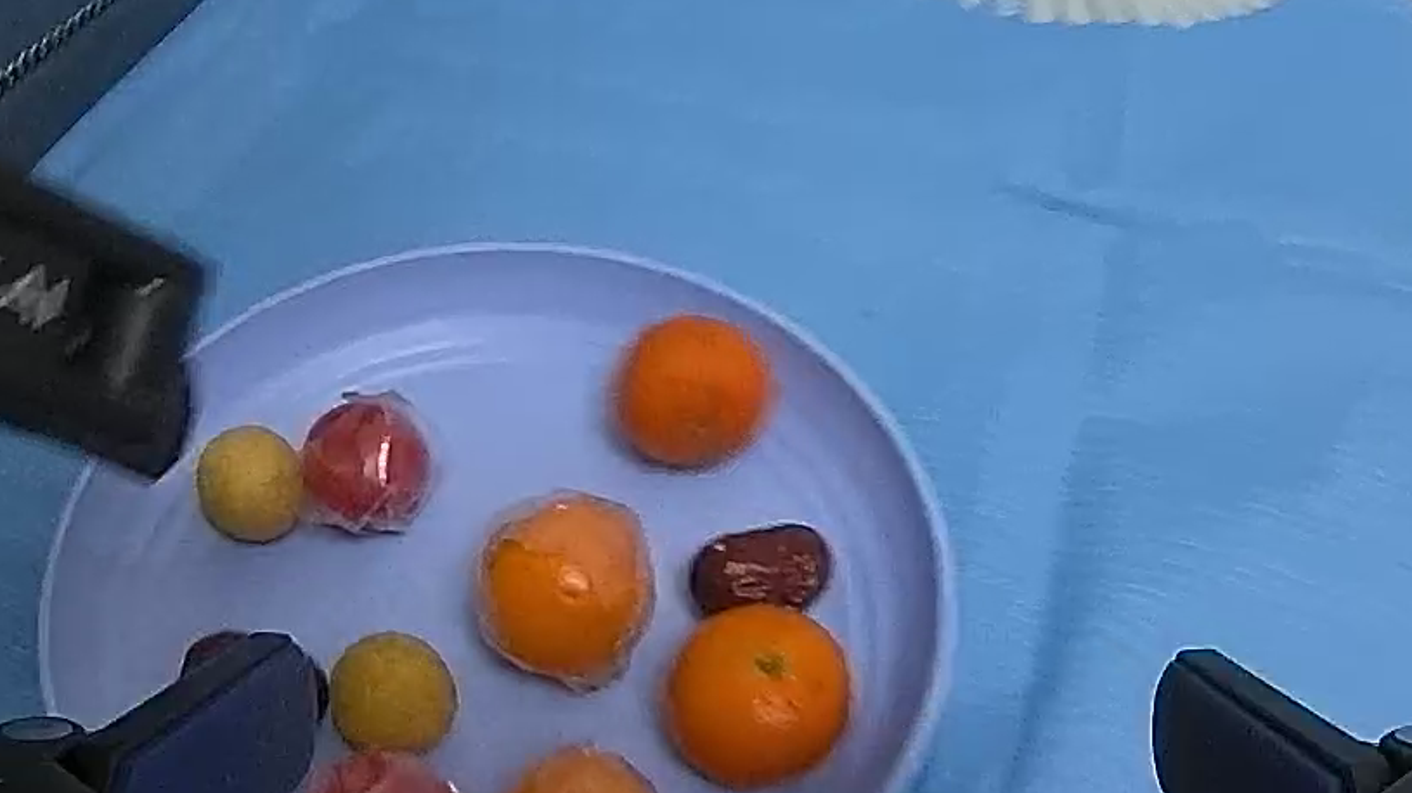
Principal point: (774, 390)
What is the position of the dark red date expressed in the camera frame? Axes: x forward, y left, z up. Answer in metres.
(0.281, -0.005, -0.047)
